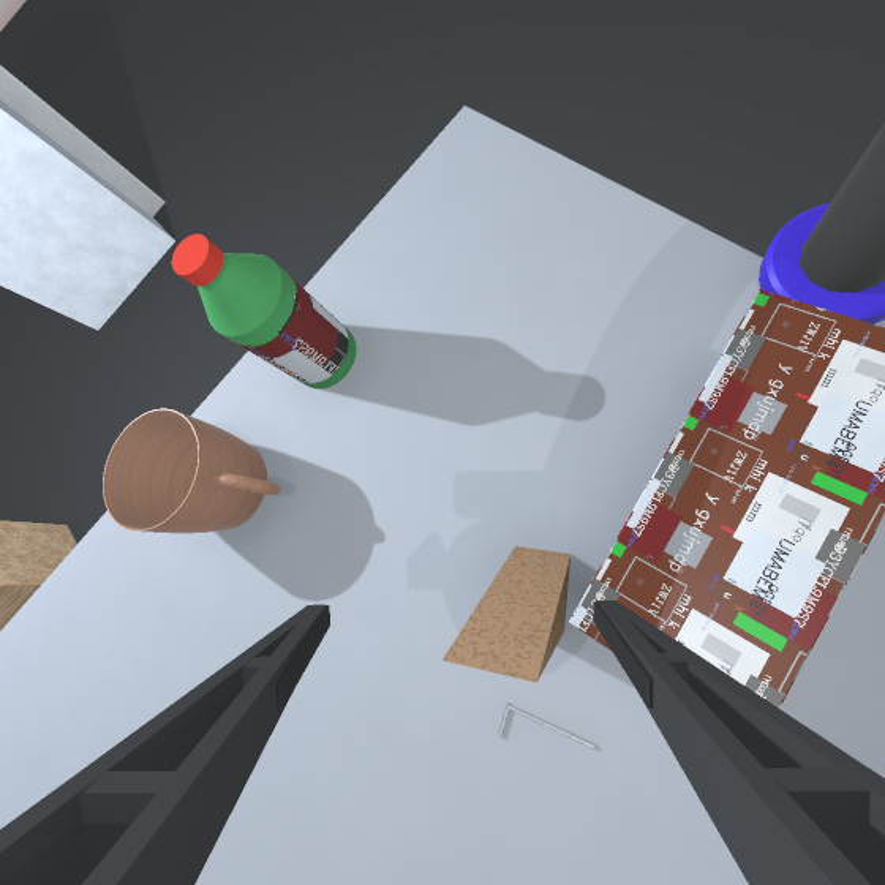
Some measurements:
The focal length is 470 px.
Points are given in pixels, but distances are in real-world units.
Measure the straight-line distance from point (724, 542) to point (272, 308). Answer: 31.4 centimeters.
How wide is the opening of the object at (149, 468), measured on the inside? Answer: 9.6 centimeters.
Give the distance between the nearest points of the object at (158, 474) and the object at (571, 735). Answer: 23.7 centimeters.
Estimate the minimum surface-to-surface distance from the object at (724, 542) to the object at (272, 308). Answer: 27.1 centimeters.
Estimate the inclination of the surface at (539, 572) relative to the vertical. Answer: 19 degrees.
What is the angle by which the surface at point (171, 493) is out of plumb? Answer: 7 degrees.
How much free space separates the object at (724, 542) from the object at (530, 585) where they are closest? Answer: 0.8 centimeters.
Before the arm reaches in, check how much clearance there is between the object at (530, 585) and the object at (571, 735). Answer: 5.4 centimeters.
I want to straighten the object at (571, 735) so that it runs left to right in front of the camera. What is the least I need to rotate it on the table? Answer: 19 degrees.
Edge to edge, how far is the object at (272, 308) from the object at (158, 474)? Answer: 7.1 centimeters.
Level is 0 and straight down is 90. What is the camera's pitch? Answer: 67 degrees.
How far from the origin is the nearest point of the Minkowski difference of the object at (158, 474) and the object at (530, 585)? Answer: 19.4 centimeters.
